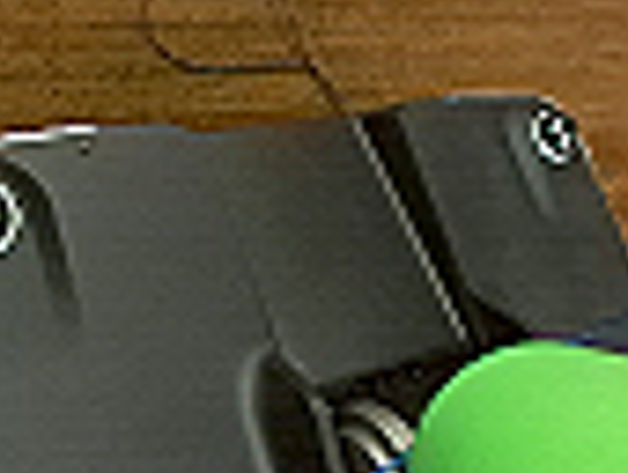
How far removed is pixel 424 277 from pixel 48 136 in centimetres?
33.0

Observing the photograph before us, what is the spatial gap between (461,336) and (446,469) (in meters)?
0.43

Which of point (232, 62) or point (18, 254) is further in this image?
point (232, 62)

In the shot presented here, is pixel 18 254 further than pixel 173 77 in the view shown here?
No

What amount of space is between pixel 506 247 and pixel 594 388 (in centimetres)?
47.8

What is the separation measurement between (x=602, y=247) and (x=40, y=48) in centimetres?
64.3

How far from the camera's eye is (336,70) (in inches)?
31.58

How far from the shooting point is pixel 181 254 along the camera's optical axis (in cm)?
47.5

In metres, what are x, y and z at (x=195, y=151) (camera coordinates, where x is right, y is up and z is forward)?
(-0.089, 0.064, 0.512)

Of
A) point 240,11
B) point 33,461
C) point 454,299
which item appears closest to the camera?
point 33,461

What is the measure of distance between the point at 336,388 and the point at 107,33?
20.14 inches

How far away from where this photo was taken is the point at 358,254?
23.01 inches

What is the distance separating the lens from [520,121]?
2.254 feet

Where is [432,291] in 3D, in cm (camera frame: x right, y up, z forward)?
(10.5, -5.0, 59.5)

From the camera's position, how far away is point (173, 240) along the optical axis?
47.7cm

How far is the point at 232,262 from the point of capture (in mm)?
485

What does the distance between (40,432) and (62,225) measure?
0.14m

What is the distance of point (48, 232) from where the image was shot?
44.8 cm

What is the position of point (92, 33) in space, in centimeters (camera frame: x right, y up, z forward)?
(-25.4, 23.3, 78.2)

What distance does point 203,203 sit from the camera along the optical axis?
496 millimetres

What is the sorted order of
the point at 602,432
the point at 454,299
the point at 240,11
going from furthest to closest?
the point at 240,11
the point at 454,299
the point at 602,432

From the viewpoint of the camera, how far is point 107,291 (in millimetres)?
448
